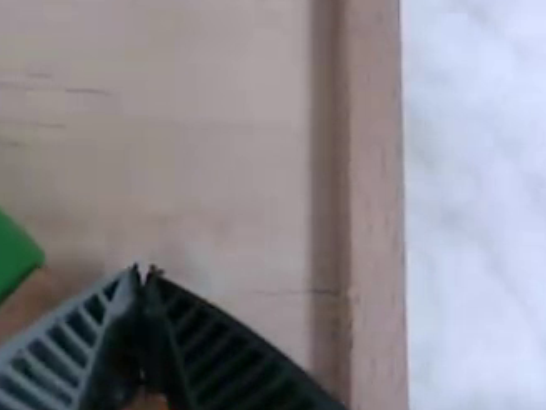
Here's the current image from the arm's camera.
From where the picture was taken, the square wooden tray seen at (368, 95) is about 119 millimetres away.
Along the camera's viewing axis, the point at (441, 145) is 129 millimetres out.
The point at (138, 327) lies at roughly 118 millimetres from the camera.
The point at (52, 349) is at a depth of 103 millimetres.
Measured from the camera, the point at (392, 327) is 122 millimetres away.
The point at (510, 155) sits 131 millimetres from the camera.
